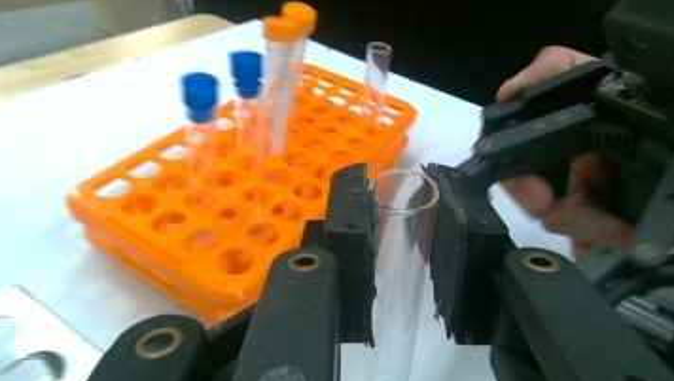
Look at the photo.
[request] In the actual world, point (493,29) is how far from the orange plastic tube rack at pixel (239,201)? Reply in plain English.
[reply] The distance is about 36.6 inches.
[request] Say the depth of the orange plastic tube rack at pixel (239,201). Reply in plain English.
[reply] I'd say 9.6 inches.
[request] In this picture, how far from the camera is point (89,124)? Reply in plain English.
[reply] Point (89,124) sits about 14.2 inches away.
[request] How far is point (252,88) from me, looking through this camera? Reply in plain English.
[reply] Point (252,88) sits about 8.1 inches away.
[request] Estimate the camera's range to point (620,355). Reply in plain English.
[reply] About 1.9 inches from the camera.
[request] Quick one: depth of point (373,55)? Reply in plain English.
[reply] It's 10.7 inches away.
